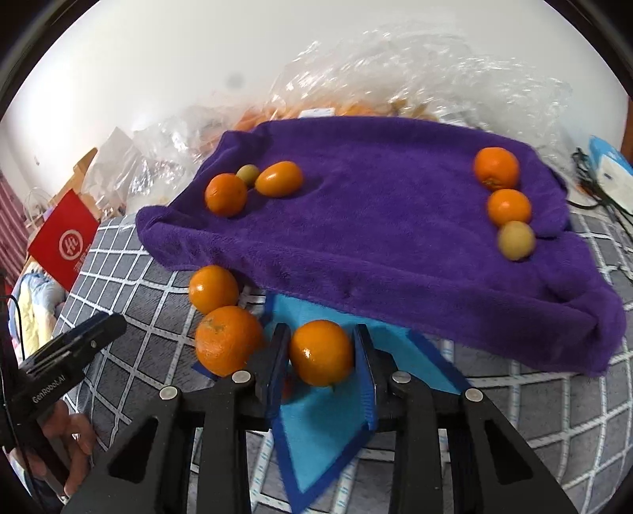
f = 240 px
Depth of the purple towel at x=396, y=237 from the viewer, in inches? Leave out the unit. 6.2
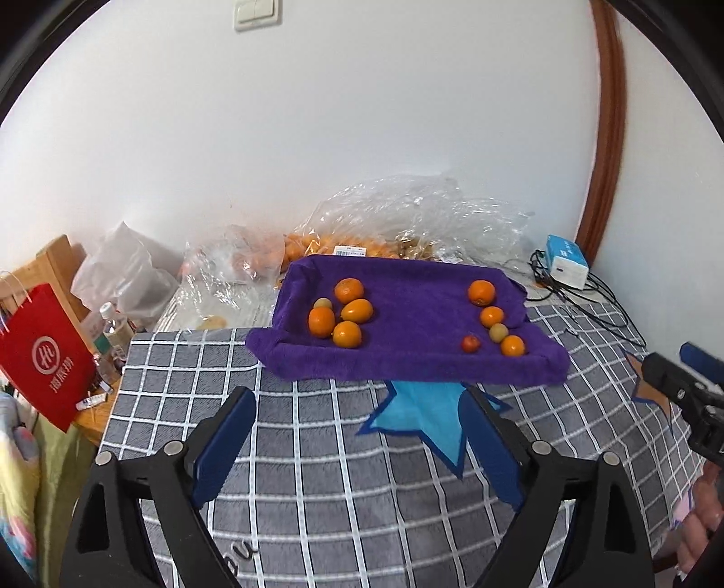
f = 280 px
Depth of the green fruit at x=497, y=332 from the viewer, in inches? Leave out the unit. 13.1
